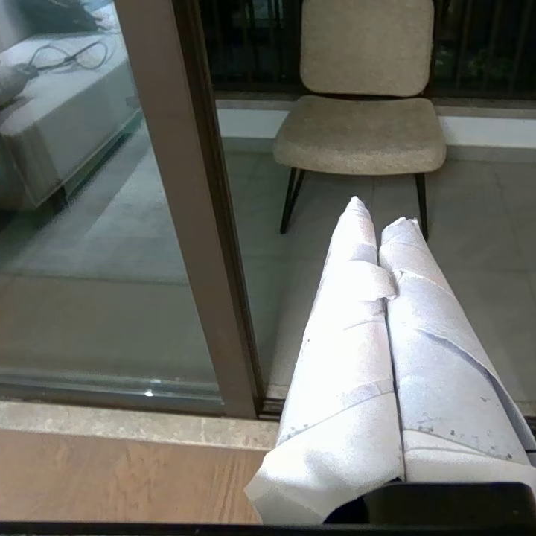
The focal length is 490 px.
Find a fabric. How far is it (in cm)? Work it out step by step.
Location: (342, 136)
Edge pixels: (278, 133), (444, 137)
Size in pixels = sqrt((444 - 278)**2 + (137 - 133)**2) = 166 px
True size ~ 62.1 cm
Distance from the camera = focal length * true size / size in pixels = 490 * 62.1 / 166 = 183.3 cm
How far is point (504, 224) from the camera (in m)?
2.008
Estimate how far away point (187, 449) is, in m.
1.277
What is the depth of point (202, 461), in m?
1.256
